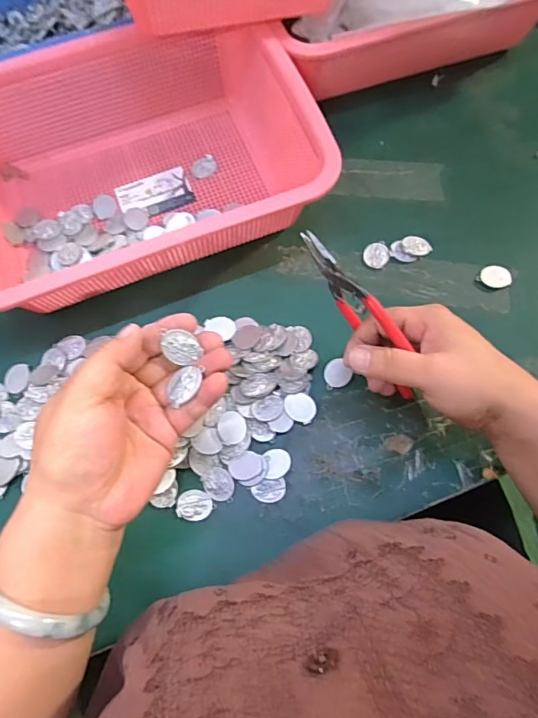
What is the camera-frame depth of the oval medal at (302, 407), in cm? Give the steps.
Edge pixels: (284, 409), (317, 409)
Real size across the line of sight: about 2.6 cm
Size in the image = 317 - 284 = 33 px
Focal length: about 460 px
Depth = focal length * real size / size in the image = 460 * 2.6 / 33 = 36.2 cm
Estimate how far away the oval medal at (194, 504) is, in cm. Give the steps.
Edge pixels: (175, 505), (213, 505)
Real size across the line of sight: about 2.8 cm
Size in the image = 213 - 175 = 38 px
Depth = focal length * real size / size in the image = 460 * 2.8 / 38 = 33.9 cm
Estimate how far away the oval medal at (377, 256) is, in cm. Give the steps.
Edge pixels: (362, 256), (390, 256)
Real size across the line of sight: about 2.5 cm
Size in the image = 390 - 362 = 28 px
Depth = focal length * real size / size in the image = 460 * 2.5 / 28 = 41.1 cm
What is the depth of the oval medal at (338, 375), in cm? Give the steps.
Edge pixels: (338, 358), (338, 389)
Real size across the line of sight: about 2.5 cm
Size in the image = 389 - 358 = 31 px
Depth = focal length * real size / size in the image = 460 * 2.5 / 31 = 37.1 cm
